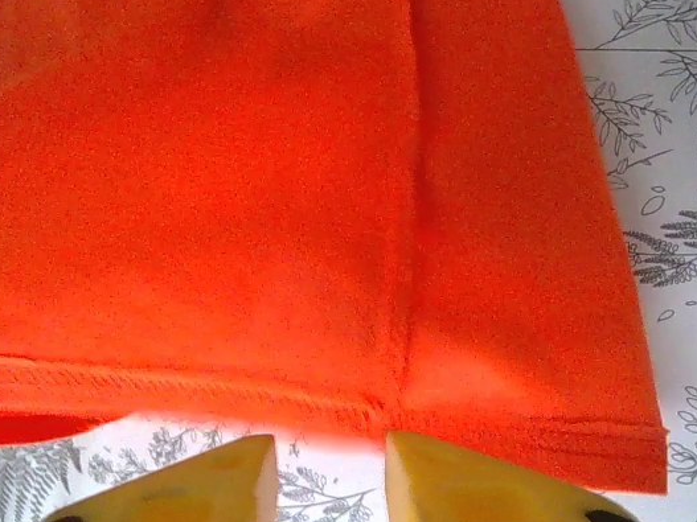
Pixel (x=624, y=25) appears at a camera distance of 0.20 m.
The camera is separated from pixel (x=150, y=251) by 0.18 m.
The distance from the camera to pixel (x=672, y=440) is 0.19 m.
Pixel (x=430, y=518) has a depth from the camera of 0.06 m.
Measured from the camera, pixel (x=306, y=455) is 0.25 m away.
